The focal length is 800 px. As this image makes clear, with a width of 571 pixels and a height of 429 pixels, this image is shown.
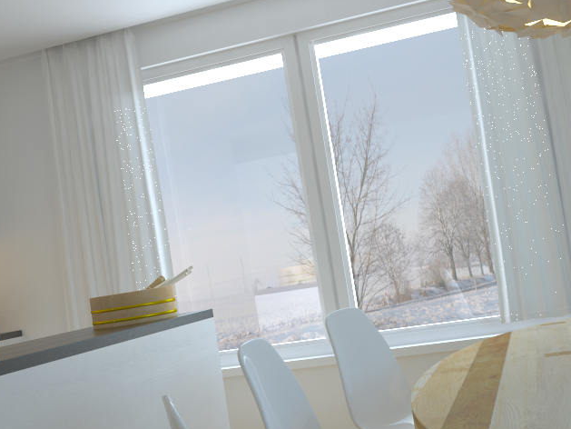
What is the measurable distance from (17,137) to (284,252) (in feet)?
6.45

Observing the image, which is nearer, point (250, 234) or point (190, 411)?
point (190, 411)

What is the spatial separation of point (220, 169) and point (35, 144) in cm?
128

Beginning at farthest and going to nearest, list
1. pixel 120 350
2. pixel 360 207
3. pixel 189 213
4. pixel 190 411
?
pixel 189 213
pixel 360 207
pixel 190 411
pixel 120 350

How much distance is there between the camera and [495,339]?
110 inches

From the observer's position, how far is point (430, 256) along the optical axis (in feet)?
15.1

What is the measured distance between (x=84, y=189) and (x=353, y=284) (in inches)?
70.7

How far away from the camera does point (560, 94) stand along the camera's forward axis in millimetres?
4243

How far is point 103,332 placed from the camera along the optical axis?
3.10 meters

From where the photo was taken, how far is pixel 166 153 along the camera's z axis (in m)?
5.11

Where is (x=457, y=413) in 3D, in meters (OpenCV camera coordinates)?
(0.37, 0.42, 1.71)

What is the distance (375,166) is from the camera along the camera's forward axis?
4700 mm

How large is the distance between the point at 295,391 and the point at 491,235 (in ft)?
7.56

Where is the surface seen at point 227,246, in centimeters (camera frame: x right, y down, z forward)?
(-36, 20, 497)

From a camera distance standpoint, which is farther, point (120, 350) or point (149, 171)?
point (149, 171)

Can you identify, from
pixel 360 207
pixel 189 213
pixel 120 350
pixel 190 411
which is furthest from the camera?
pixel 189 213

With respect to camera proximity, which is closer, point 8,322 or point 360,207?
point 360,207

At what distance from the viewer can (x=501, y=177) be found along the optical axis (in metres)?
4.36

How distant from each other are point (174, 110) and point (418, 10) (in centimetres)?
163

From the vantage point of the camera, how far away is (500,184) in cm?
435

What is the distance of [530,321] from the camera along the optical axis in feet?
14.4

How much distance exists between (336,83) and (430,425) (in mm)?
3377

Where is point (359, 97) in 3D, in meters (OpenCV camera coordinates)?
(0.43, -0.69, 4.74)
